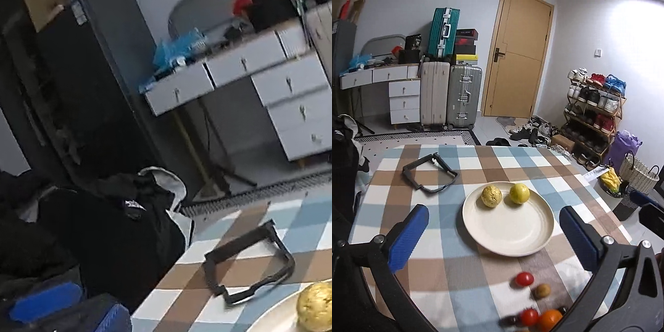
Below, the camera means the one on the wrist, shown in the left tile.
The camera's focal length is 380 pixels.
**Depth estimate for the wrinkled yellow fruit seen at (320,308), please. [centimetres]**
The depth is 30.6 cm.

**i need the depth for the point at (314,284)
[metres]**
That's 0.327 m.

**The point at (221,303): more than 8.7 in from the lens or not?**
yes

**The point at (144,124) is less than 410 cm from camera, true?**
yes

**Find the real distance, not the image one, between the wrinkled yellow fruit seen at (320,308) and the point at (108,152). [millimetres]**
2281 mm

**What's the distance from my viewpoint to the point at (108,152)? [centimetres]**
The depth is 251.4 cm.

